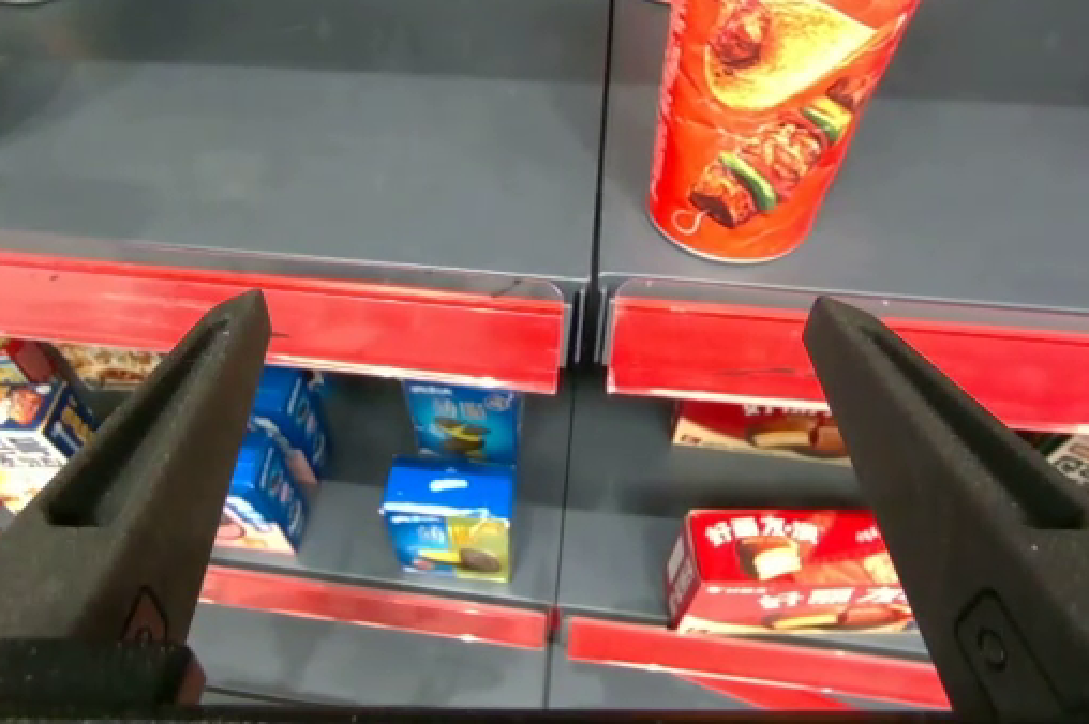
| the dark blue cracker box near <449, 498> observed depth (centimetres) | 50 |
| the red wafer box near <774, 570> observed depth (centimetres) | 49 |
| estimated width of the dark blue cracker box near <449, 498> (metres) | 0.09 |
